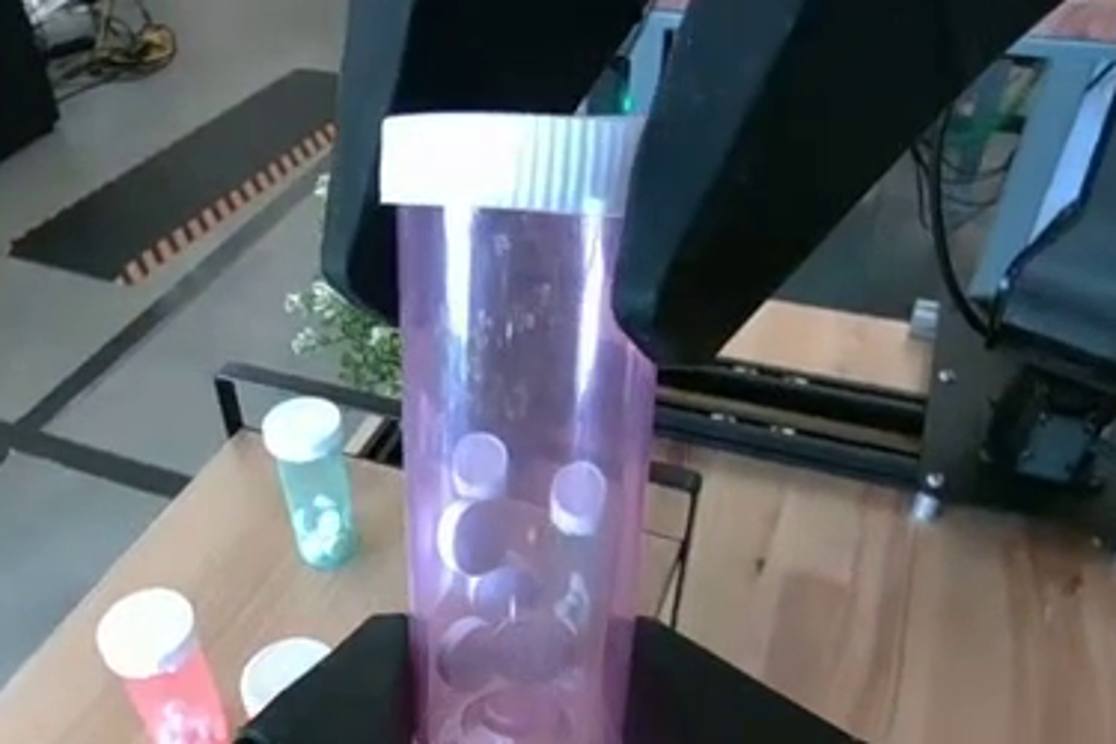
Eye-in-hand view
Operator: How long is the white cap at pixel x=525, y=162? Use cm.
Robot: 2.2
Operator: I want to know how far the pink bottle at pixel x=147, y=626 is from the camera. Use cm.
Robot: 26.8
